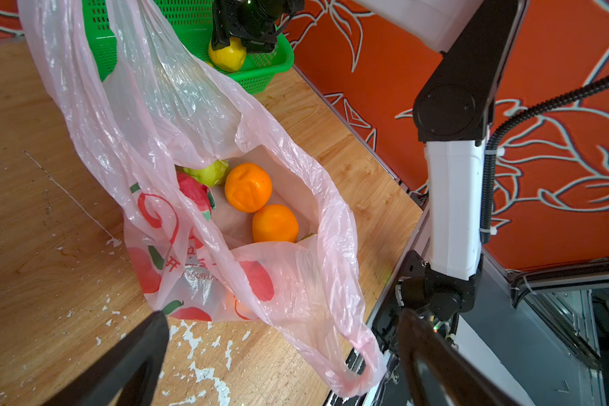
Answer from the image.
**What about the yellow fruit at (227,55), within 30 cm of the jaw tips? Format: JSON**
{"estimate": false}

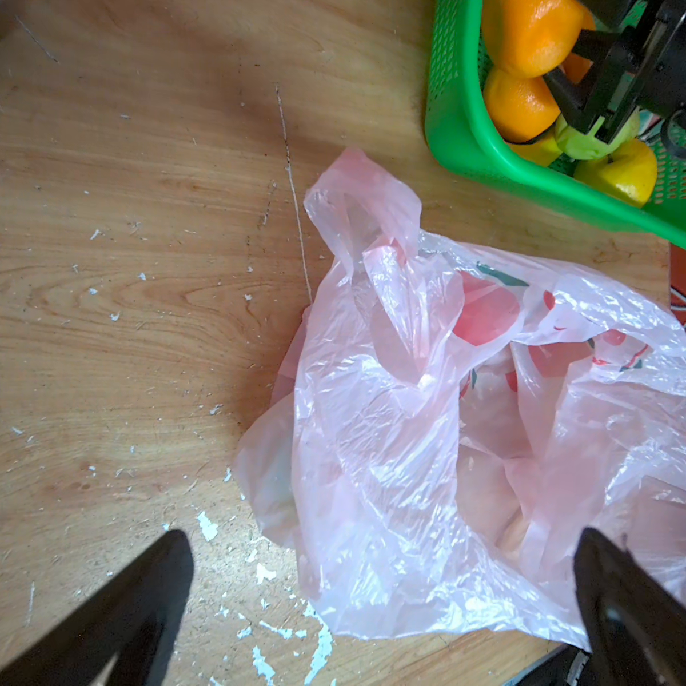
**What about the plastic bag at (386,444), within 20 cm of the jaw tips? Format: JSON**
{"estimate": true}

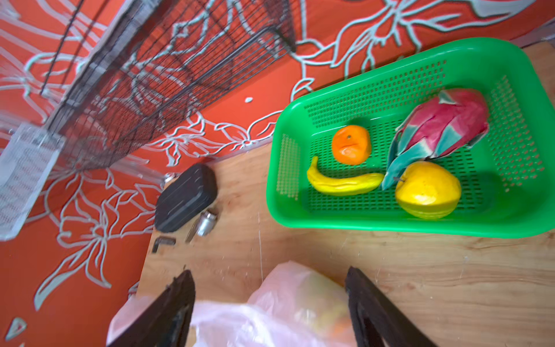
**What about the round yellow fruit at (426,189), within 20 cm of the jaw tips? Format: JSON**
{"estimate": false}

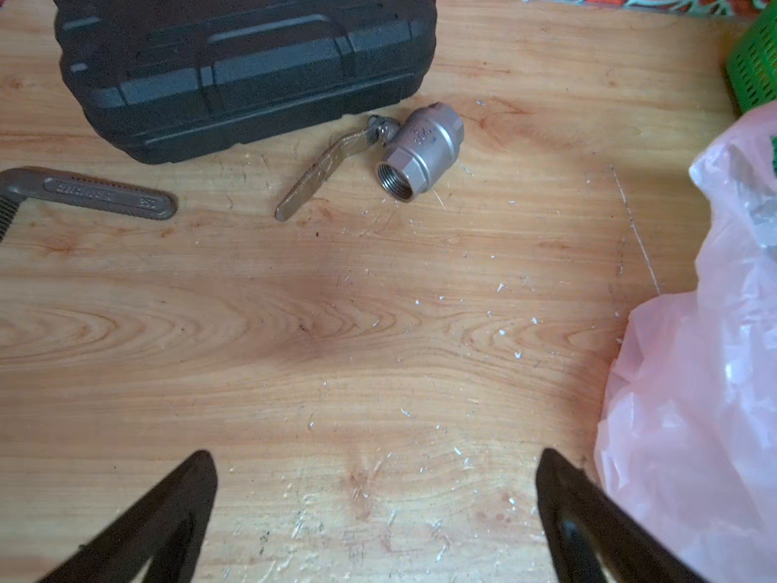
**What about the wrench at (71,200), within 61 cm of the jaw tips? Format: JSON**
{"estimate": true}

